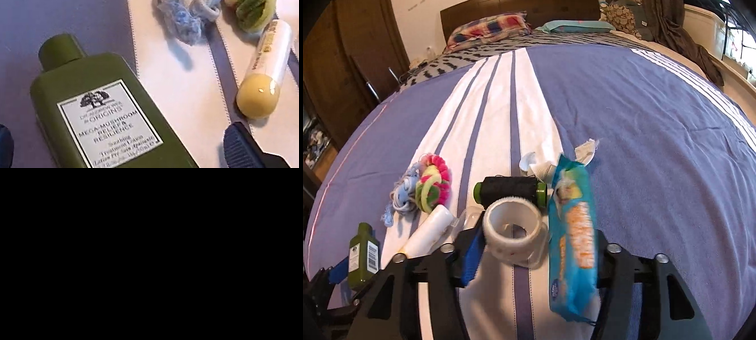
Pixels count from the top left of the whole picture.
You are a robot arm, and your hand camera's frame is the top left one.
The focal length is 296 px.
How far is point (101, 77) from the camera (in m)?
0.110
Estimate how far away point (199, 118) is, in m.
0.129
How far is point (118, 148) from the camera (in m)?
0.092
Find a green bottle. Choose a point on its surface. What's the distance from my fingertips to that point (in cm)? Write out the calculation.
Where the fingertips would meet: at (121, 125), depth: about 13.1 cm
Green bottle: at (110, 136), depth: about 9.4 cm
Ahead = object depth - fingertip depth = 9.4 - 13.1 = -3.7 cm
Right of the fingertips: about -0.3 cm
Down from the fingertips: about -0.6 cm
Distance = sqrt(ahead^2 + right^2 + down^2) = sqrt((-3.7)^2 + (-0.3)^2 + (-0.6)^2) = 3.8 cm
